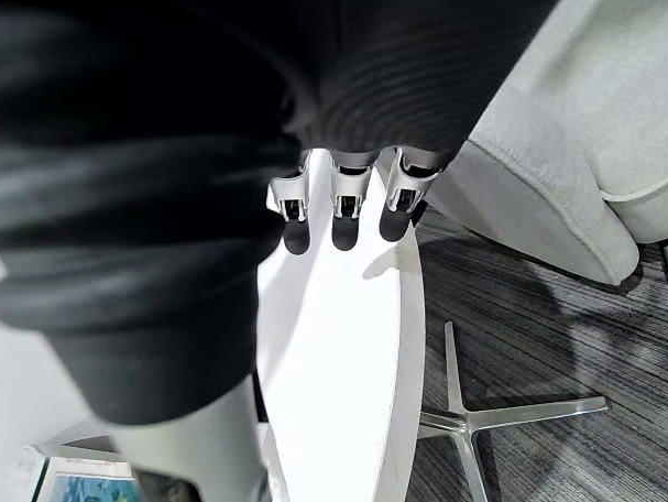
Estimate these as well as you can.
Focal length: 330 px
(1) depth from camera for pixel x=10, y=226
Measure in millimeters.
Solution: 43 mm
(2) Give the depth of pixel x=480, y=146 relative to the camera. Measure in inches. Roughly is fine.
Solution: 12 in
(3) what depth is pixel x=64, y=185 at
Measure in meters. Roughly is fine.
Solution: 0.04 m
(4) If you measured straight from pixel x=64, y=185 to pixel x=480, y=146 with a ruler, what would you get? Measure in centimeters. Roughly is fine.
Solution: 31 cm
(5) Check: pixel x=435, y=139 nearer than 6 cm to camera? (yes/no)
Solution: No
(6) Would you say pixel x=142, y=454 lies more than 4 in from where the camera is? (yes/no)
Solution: No
